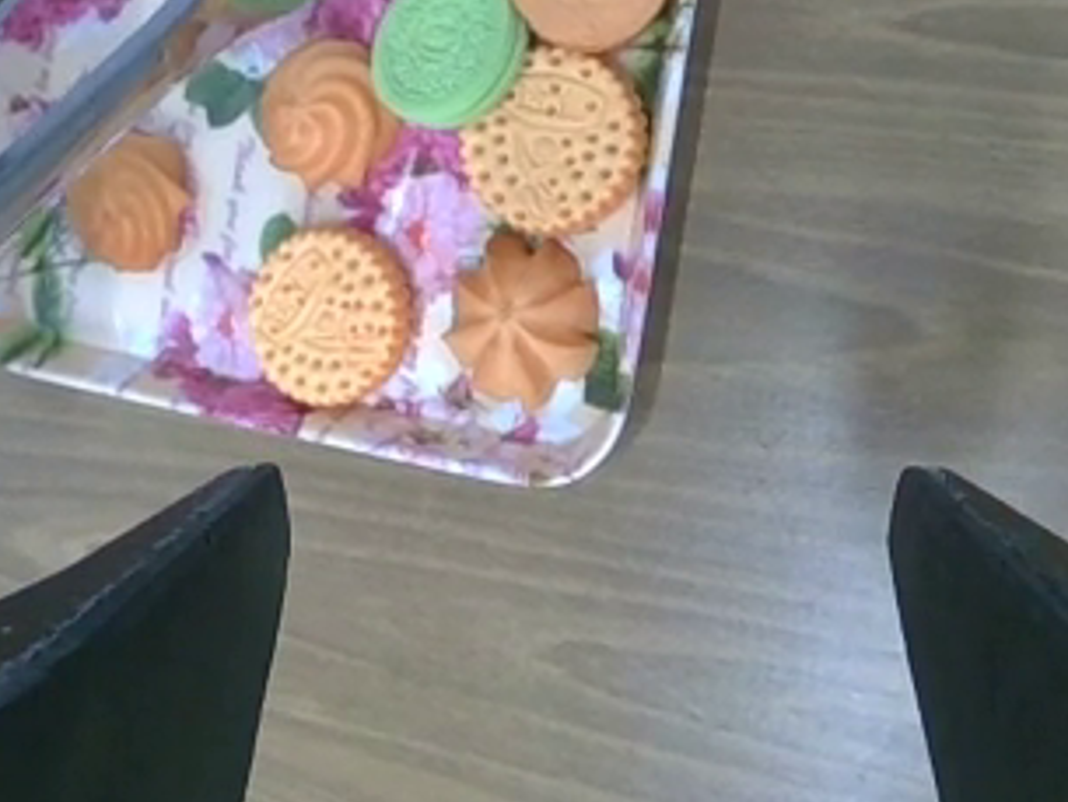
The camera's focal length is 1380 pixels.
Q: How about the orange swirl cookie seen at (327,124), does it exceed 6.9 cm across?
A: no
Q: What depth does the camera see the orange swirl cookie seen at (327,124) at?
A: about 36.1 cm
